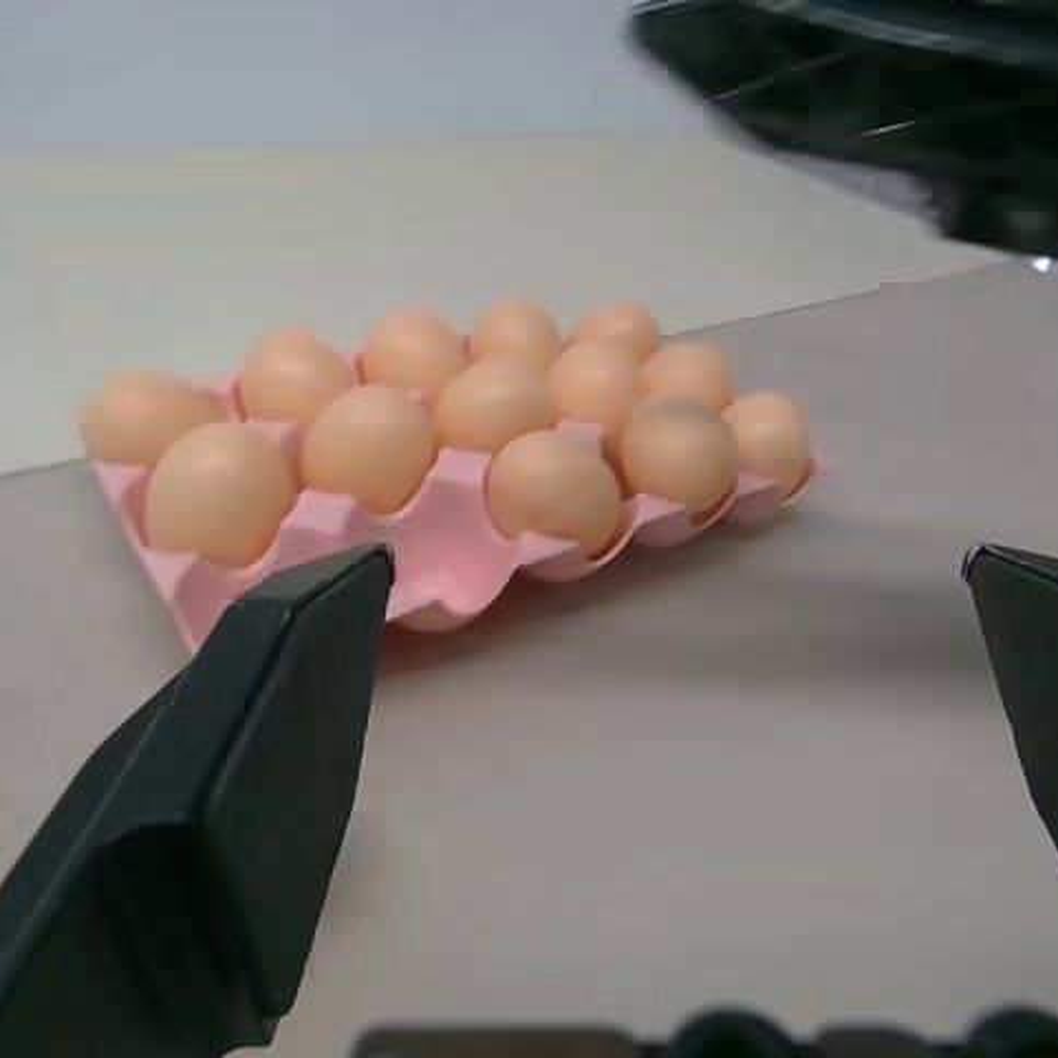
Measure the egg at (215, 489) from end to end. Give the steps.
Actual span ≈ 3.7 cm
Endpoints: (151, 475), (289, 507)
Span in the image = √((289 - 151)² + (507 - 475)²) = 142 px
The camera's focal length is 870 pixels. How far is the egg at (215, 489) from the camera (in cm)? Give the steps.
Distance = focal length × actual span / span in the image = 870 × 3.7 / 142 = 22.7 cm
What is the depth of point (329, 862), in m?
0.080
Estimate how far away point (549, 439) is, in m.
0.262
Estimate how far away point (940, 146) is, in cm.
14.2
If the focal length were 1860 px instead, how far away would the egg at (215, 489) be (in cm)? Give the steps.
Distance = focal length × actual span / span in the image = 1860 × 3.7 / 142 = 48.5 cm
